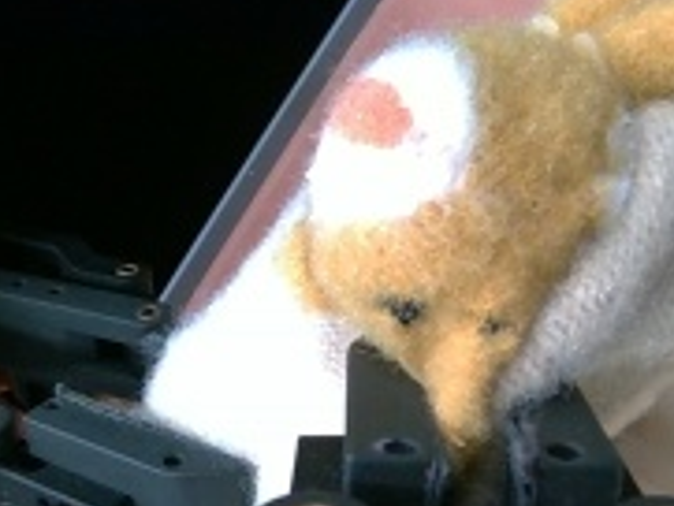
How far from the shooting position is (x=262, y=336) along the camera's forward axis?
4.80 inches

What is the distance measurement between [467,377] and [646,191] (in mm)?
29

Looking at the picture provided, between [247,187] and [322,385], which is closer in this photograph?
[322,385]

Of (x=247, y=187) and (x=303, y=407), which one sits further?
(x=247, y=187)

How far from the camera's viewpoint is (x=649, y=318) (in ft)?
0.30

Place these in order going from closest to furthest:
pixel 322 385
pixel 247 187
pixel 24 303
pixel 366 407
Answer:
1. pixel 366 407
2. pixel 322 385
3. pixel 24 303
4. pixel 247 187

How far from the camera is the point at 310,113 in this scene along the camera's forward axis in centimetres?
38.6

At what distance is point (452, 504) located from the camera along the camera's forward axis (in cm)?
8.8

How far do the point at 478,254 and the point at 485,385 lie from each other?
0.01 meters

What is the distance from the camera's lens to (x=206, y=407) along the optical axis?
0.13 meters

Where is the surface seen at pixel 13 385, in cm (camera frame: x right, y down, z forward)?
(-7.6, 3.1, 19.0)

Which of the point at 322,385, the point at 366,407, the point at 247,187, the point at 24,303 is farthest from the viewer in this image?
the point at 247,187

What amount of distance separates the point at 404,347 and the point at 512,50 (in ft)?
0.12

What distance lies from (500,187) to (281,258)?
1.77 inches

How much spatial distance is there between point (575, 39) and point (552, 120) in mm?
14

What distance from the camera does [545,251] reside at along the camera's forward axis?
0.09 metres

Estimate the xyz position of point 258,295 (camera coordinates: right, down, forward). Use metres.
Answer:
(-0.012, 0.007, 0.126)

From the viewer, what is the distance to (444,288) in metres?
0.09

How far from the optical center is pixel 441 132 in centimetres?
8.9

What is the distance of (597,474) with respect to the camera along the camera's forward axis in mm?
73

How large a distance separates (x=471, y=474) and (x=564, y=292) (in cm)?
2.3

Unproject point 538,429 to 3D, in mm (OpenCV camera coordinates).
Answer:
(21, 18, 82)

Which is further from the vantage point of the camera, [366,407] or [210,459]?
[210,459]
